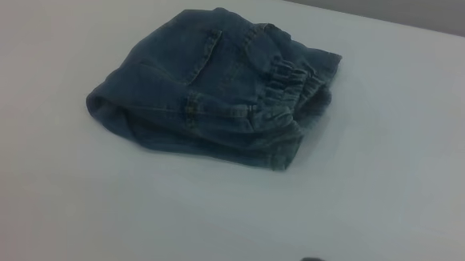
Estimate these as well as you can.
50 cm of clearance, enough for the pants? Yes.
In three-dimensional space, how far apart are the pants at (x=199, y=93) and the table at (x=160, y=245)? 17.8 cm.
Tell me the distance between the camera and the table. 50.3 cm.
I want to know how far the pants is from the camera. 56.1 cm.
